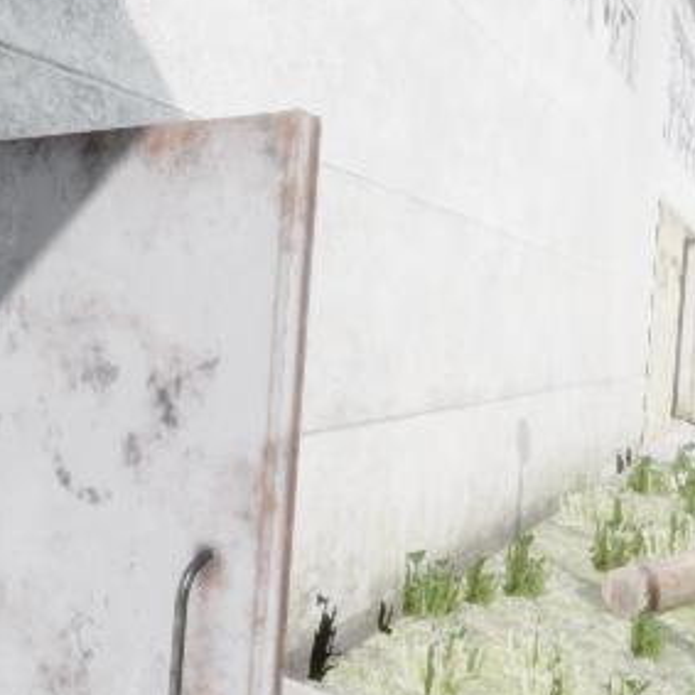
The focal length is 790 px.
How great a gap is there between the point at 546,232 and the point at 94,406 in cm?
617

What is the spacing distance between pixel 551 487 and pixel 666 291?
22.5ft

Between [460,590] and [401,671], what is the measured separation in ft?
4.85

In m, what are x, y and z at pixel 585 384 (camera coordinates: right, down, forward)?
(2.61, 0.39, 9.16)

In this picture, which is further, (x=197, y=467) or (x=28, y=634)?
(x=28, y=634)

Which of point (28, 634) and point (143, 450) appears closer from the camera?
point (143, 450)

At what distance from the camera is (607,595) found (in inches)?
220

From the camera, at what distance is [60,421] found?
1812 mm

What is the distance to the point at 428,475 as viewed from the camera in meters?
5.33

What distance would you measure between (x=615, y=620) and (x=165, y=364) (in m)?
4.70

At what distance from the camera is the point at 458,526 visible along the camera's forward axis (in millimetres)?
5900

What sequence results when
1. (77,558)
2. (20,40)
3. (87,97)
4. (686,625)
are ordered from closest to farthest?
(77,558) < (20,40) < (87,97) < (686,625)

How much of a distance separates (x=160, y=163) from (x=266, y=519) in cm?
78

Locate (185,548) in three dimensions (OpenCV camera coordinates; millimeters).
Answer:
(-345, 417, 1629)

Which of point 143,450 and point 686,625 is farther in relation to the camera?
point 686,625

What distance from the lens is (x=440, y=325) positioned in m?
5.31

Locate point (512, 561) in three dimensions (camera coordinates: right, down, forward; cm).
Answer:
(110, 146, 564)

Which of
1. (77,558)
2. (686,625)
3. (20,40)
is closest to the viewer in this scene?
(77,558)

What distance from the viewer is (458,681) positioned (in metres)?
4.07

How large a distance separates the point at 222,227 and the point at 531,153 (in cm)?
566

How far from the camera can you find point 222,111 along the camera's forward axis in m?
3.11

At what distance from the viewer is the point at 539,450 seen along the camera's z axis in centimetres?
766

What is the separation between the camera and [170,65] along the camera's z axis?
2820 mm
